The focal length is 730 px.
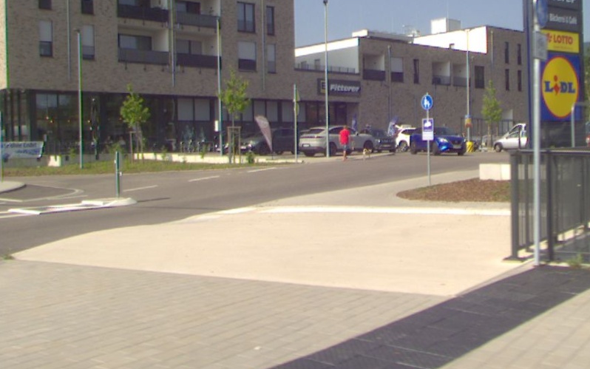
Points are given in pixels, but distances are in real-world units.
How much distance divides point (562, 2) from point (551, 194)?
15177mm

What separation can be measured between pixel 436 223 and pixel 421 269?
5.03 m

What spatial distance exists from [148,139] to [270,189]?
23.3 m

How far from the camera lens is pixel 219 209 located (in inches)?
807

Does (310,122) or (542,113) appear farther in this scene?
(310,122)

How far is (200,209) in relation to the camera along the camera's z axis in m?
20.7

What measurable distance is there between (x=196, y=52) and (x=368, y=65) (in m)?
19.8

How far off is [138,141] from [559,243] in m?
37.9

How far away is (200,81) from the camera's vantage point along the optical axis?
2268 inches

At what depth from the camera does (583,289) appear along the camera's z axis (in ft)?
23.3

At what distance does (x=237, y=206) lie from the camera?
68.7ft

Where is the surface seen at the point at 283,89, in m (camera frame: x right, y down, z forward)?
(-0.92, -7.86, 62.85)

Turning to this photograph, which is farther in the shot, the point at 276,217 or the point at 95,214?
the point at 95,214

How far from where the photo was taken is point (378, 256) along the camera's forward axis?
31.4 feet

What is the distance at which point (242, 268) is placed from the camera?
9.22 meters

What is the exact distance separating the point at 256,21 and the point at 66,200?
36.7m

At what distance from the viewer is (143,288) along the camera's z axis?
7.98 meters

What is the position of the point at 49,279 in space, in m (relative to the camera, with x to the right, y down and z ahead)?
(-2.90, 1.07, 8.94)

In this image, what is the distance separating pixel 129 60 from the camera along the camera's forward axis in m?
53.7

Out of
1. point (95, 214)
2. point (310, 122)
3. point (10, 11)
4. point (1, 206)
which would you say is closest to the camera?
point (95, 214)

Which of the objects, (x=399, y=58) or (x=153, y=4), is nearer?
(x=153, y=4)

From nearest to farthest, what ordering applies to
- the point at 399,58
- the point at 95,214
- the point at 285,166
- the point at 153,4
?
the point at 95,214 < the point at 285,166 < the point at 153,4 < the point at 399,58

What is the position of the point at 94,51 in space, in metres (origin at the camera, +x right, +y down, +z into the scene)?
(-14.06, -9.05, 52.27)
